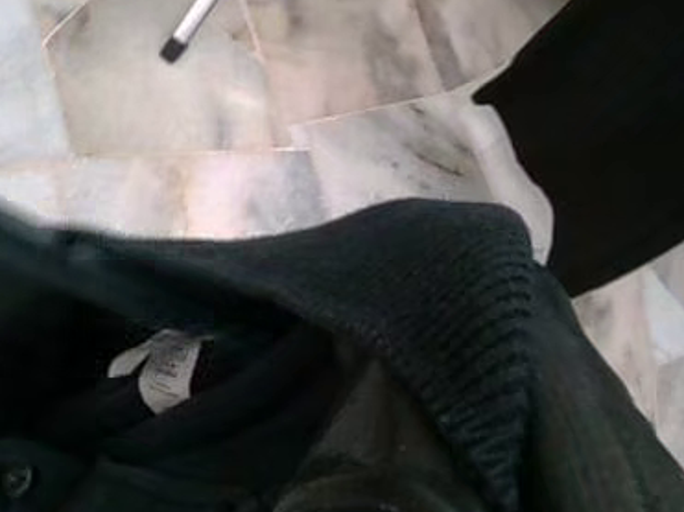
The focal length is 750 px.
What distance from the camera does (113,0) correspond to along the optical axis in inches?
40.21

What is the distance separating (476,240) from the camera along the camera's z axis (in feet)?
0.25

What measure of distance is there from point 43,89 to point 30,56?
0.05 meters

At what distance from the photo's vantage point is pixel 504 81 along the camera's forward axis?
113.3cm

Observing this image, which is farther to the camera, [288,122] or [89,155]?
[288,122]

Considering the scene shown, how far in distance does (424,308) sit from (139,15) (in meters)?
1.07

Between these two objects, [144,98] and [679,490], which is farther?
[144,98]

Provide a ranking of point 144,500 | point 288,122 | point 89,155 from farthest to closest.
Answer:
1. point 288,122
2. point 89,155
3. point 144,500

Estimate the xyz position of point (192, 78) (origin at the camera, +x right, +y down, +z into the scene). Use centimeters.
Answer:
(-21.1, -25.2, 103.5)

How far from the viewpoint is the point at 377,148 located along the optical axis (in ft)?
3.77

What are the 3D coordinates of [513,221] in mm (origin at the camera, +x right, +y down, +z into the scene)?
(18, -4, 80)

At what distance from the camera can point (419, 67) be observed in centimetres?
127.4

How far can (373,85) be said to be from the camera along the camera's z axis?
3.941 feet

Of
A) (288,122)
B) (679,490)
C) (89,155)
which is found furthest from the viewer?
(288,122)

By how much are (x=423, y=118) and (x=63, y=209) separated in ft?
2.00

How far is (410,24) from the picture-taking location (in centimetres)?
130.6

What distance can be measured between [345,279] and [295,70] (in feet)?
3.59

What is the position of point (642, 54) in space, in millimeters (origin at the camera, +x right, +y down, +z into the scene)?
(373, -251, 910)

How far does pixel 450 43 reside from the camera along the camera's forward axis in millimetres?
1342

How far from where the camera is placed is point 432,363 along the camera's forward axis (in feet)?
0.21

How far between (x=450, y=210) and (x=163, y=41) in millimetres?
1034

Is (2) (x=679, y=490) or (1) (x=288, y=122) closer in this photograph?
(2) (x=679, y=490)

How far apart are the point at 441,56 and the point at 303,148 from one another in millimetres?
387
